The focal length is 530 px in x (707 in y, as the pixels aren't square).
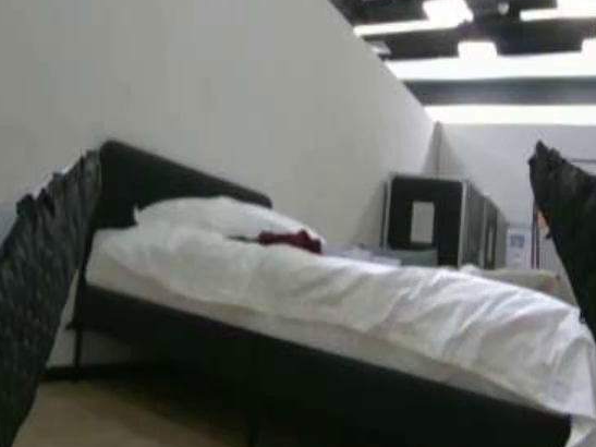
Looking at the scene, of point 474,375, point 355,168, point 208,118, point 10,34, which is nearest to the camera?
point 474,375

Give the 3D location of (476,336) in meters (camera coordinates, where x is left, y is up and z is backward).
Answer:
(-0.455, -0.213, -1.389)

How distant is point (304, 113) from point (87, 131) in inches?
67.84

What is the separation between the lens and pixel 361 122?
14.319ft

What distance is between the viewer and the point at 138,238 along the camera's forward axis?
2.070 meters

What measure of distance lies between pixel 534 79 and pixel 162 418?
6.458 meters

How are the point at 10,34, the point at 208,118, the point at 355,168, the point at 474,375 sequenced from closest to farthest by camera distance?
the point at 474,375
the point at 10,34
the point at 208,118
the point at 355,168

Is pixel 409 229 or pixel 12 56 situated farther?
pixel 409 229

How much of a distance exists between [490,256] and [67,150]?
421.6 centimetres

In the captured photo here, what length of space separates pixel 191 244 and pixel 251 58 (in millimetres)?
1369

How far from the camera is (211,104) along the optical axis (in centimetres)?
280.2

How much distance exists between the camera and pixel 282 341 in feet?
5.519

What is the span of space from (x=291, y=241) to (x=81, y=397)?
0.924 metres

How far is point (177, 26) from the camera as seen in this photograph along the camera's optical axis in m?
2.538

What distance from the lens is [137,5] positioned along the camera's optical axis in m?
2.323

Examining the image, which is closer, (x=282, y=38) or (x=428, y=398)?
(x=428, y=398)

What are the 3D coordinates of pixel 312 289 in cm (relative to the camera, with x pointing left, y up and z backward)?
(-4.3, -14.9, -165.1)

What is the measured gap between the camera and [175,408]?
6.993ft

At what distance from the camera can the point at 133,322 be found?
203.1 cm

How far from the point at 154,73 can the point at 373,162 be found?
8.295 ft

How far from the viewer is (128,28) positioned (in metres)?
2.291

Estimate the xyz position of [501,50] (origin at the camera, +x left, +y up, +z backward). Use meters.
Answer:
(-2.773, 1.775, -7.222)

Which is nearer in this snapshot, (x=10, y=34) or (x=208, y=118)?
(x=10, y=34)
